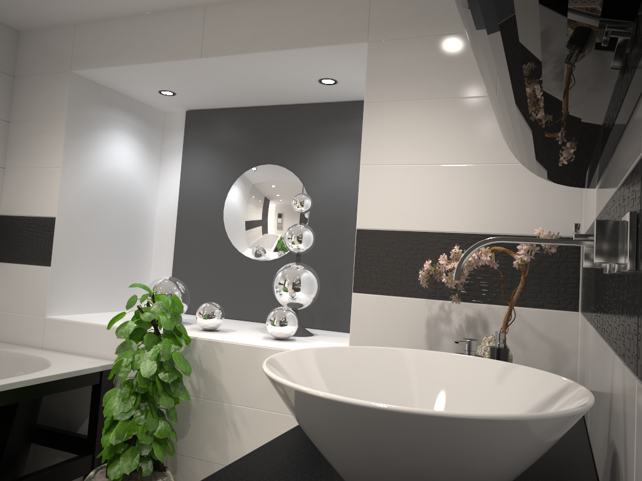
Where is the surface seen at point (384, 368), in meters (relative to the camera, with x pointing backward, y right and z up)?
(-1.22, 0.14, -0.32)

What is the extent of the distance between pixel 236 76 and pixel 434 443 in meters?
2.67

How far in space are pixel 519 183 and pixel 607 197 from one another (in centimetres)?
106

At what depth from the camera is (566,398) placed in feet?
3.14

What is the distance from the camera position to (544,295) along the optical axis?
211 centimetres

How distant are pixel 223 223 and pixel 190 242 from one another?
0.92 ft

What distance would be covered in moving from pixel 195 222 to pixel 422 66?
1984 mm

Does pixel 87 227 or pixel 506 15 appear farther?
pixel 87 227

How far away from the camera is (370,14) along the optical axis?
250 centimetres

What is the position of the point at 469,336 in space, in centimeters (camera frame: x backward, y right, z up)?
(-220, 59, -45)

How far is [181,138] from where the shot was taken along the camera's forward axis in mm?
3883

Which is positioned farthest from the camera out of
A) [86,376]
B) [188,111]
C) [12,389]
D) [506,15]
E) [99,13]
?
[188,111]

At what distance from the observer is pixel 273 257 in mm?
3480

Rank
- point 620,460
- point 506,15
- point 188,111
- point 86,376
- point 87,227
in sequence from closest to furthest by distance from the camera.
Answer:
point 506,15 → point 620,460 → point 86,376 → point 87,227 → point 188,111

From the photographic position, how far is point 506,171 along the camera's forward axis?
7.24 feet

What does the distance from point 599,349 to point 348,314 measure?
2.12 metres

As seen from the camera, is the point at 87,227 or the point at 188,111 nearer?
the point at 87,227

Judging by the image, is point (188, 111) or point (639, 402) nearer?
point (639, 402)

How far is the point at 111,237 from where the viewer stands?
138 inches

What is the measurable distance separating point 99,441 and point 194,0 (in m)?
2.25

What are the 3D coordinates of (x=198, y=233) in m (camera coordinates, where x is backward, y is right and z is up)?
(-3.72, -0.82, -0.07)

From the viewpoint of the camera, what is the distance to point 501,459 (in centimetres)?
77

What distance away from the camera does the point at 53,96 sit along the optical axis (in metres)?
3.21
